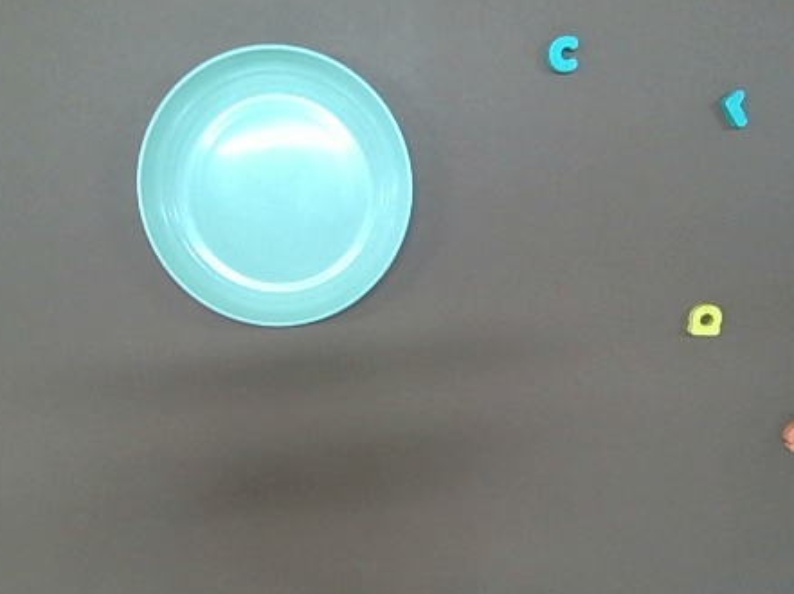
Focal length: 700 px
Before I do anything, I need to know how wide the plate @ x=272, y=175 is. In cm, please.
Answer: The plate @ x=272, y=175 is roughly 19.6 centimetres across.
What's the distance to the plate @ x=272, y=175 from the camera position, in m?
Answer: The plate @ x=272, y=175 lies at roughly 0.515 metres from the camera.
